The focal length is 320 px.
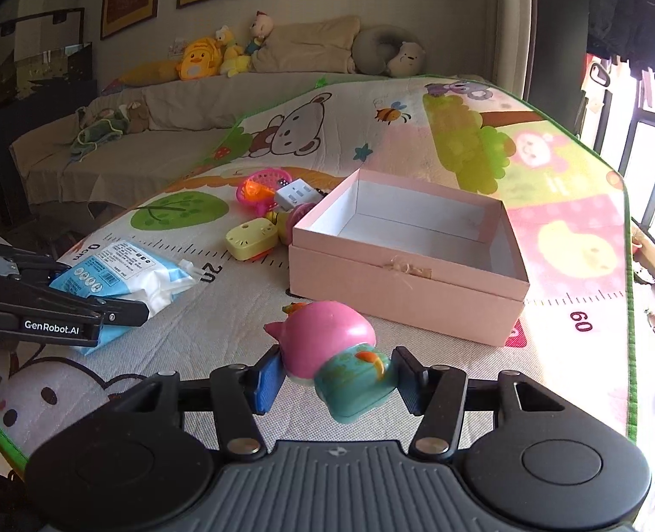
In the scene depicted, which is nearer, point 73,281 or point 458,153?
point 73,281

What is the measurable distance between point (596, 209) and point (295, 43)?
1.351 m

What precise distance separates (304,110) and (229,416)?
868mm

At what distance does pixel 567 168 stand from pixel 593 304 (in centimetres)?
28.5

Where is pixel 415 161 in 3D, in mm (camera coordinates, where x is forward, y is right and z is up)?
(569, 166, 198)

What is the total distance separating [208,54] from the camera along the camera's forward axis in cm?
136.0

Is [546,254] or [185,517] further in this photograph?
[546,254]

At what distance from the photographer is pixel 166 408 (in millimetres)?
66

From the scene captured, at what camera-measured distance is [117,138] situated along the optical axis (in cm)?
133.1

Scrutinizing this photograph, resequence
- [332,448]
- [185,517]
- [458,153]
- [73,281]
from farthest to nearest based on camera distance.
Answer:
[458,153]
[73,281]
[332,448]
[185,517]

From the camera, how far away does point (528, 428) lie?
5.3 centimetres

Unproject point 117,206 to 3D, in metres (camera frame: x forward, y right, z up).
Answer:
(1.033, -0.817, 0.234)

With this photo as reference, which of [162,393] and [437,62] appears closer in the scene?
[162,393]

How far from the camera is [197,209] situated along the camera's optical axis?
1.474 ft

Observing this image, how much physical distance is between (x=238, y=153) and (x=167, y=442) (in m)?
0.916

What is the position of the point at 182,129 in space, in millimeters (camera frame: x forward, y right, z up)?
(1462, -772, 727)

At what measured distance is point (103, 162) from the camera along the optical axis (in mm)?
1046

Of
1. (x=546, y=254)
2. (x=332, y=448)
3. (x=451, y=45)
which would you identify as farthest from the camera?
(x=451, y=45)

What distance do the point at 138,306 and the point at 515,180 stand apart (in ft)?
1.809

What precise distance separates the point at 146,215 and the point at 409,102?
558 millimetres

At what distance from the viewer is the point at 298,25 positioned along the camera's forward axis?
3.948ft

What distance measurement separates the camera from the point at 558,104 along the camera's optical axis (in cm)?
80.2

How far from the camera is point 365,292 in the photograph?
0.262 metres
